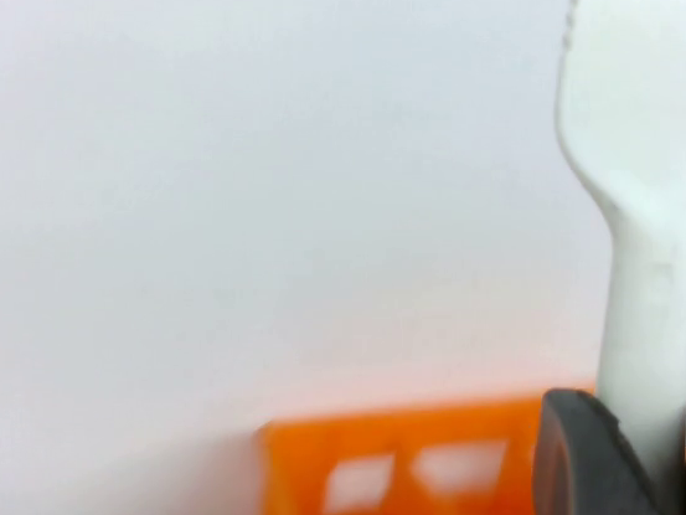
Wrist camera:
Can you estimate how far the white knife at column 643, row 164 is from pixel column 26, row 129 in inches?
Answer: 11.2
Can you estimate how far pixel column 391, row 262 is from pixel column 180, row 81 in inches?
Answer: 5.6
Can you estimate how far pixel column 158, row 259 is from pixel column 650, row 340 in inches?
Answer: 11.3
